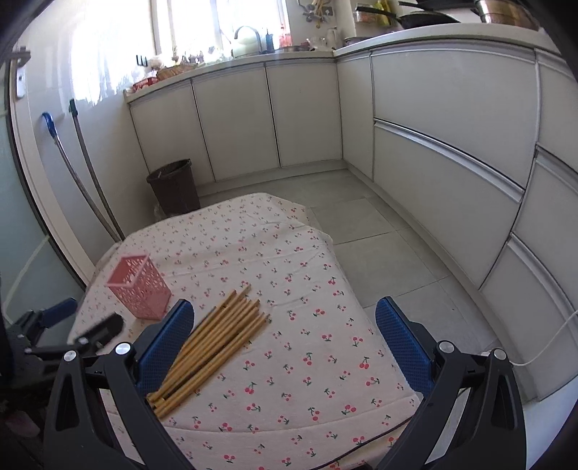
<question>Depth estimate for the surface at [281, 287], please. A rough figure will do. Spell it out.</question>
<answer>thirty-seven centimetres</answer>
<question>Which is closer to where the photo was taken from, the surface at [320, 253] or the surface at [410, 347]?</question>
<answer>the surface at [410, 347]</answer>
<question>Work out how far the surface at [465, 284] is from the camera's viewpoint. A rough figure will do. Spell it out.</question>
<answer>fifty-four centimetres</answer>
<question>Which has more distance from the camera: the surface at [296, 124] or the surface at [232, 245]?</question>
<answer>the surface at [296, 124]</answer>
